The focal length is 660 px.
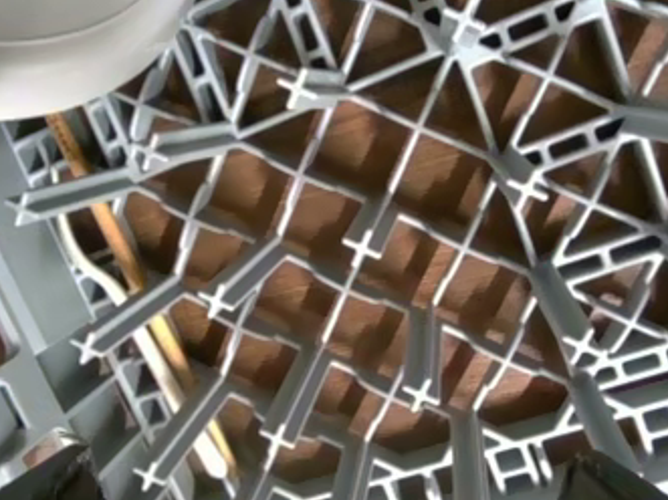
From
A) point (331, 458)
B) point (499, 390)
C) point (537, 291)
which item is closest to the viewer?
point (537, 291)

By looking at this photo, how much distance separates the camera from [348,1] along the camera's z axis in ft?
0.885

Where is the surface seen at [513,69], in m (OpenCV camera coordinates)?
(0.074, -0.075, 0.269)

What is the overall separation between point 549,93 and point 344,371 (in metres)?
0.158

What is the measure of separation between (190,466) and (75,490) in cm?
27.6

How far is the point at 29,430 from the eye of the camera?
261 mm

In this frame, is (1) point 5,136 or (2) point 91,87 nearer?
(2) point 91,87

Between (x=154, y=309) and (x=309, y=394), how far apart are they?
74 millimetres

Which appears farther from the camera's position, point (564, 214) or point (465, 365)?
point (465, 365)

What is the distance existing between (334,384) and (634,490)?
0.250m

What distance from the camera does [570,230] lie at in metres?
0.266

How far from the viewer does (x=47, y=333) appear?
28.5 centimetres

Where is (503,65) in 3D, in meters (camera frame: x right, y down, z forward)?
(0.070, -0.076, 0.270)

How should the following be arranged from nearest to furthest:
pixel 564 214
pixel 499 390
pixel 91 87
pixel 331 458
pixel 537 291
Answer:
pixel 91 87, pixel 537 291, pixel 564 214, pixel 499 390, pixel 331 458

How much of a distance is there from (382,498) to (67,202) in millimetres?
198

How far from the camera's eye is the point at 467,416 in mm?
291

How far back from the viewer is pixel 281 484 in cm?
32.5

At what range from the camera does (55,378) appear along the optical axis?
0.286 m

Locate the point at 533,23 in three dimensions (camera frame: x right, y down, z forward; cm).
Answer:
(8.0, -9.0, 25.9)

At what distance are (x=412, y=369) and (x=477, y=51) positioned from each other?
0.420 ft

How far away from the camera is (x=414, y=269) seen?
30.3cm

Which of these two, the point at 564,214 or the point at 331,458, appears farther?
the point at 331,458

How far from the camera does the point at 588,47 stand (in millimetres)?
262
